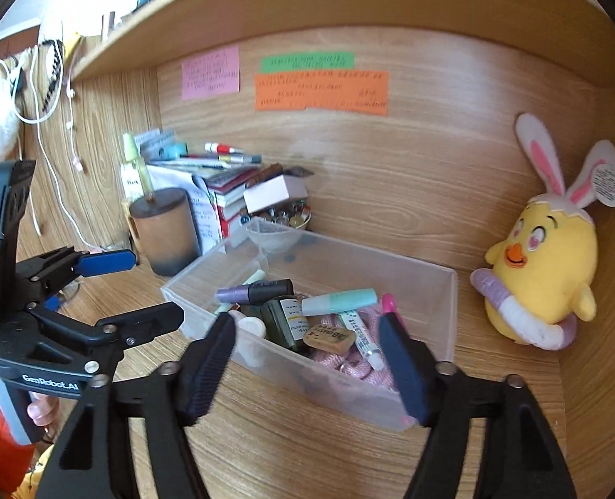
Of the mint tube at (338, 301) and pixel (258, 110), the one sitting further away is pixel (258, 110).
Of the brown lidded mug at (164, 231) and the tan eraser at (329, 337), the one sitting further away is the brown lidded mug.
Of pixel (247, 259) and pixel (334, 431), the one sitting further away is pixel (247, 259).
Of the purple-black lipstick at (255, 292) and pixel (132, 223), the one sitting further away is pixel (132, 223).
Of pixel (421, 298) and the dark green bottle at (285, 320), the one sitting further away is pixel (421, 298).
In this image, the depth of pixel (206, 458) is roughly 14.8 cm.
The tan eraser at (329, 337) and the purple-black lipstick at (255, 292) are 9.7 cm apart.
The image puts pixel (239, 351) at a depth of 20.7 cm.
